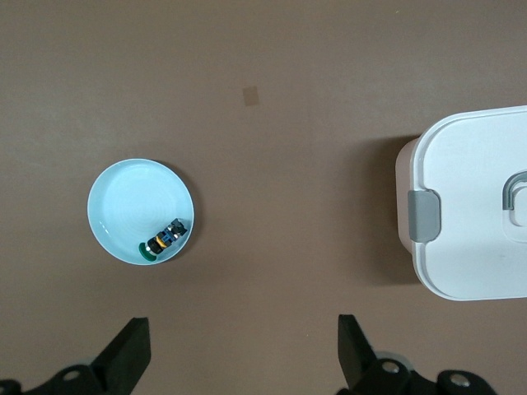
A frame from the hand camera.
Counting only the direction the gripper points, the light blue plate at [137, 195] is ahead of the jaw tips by 0.393 m.
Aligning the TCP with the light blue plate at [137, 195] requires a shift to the left.
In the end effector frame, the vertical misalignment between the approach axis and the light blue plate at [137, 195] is 0.038 m up.
